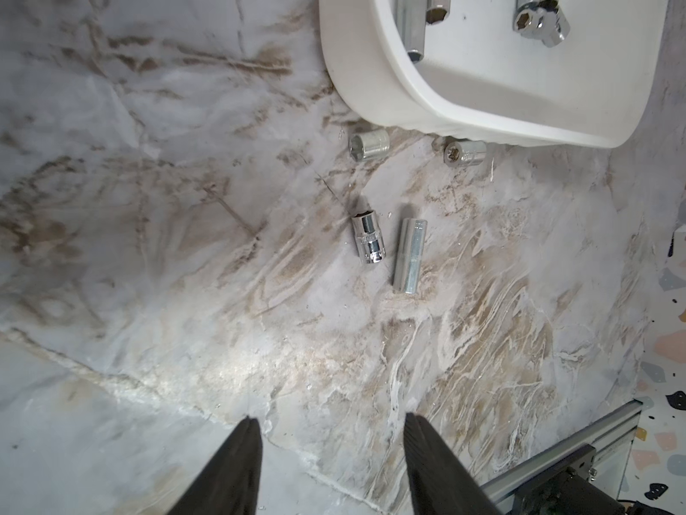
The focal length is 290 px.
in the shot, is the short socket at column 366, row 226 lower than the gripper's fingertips no
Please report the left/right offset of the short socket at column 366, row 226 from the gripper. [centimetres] right 1.9 centimetres
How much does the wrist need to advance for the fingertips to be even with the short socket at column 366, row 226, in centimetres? about 10.3 centimetres
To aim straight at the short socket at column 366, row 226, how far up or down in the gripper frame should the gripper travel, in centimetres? up 3.0 centimetres
